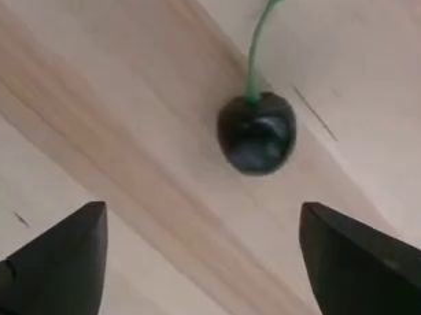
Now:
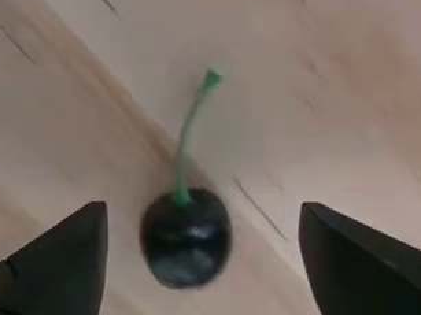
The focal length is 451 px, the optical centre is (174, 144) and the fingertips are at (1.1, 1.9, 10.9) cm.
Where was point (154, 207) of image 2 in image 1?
[228, 106]
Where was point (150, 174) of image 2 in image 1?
[223, 82]
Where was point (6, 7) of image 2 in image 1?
out of view
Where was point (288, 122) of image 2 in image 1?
[343, 36]
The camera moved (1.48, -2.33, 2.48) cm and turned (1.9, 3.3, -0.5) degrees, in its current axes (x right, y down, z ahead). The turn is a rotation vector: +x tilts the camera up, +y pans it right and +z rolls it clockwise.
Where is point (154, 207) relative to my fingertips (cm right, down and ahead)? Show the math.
In image 1: (228, 106)
Lens distortion: small
Corrected for the turn = (228, 106) rotated by (-1.9, -3.3, 0.5) degrees = (202, 122)
Disparity in y = 122 - 207 = -85 px
Pixels from centre = 122 - 144 = -22 px
Depth = (focal length * move down - pixels from centre * move ahead) / disparity = (451 * (-2.33) - (-22) * 2.48) / (-85) = (-1050.83 - (-54.56)) / (-85) = -996.27 / (-85) = 11.7 cm
Right of the camera = (x - centre x) * depth / focal length = (154 - 174) * 11.7 / 451 = -0.5 cm
Down from the camera = (y - centre y) * depth / focal length = (207 - 144) * 11.7 / 451 = 1.6 cm
Offset = (right, down, depth) - fingertips = (-0.5, 1.6, 11.7) - (1.1, 1.9, 10.9) = (-1.6, -0.3, 0.8) cm
Is that point where the fingertips would close? maybe
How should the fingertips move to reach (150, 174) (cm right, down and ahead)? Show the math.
In image 1: (223, 82)
Lens distortion: small
Corrected for the turn = (223, 82) rotated by (-1.9, -3.3, 0.5) degrees = (197, 98)
Disparity in y = 98 - 174 = -76 px
Pixels from centre = 98 - 144 = -46 px
Depth = (focal length * move down - pixels from centre * move ahead) / disparity = (451 * (-2.33) - (-46) * 2.48) / (-76) = (-1050.83 - (-114.08)) / (-76) = -936.75 / (-76) = 12.3 cm
Right of the camera = (x - centre x) * depth / focal length = (150 - 174) * 12.3 / 451 = -0.7 cm
Down from the camera = (y - centre y) * depth / focal length = (174 - 144) * 12.3 / 451 = 0.8 cm
Offset = (right, down, depth) - fingertips = (-0.7, 0.8, 12.3) - (1.1, 1.9, 10.9) = (-1.8, -1.1, 1.4) cm
Is that point where the fingertips would close? no
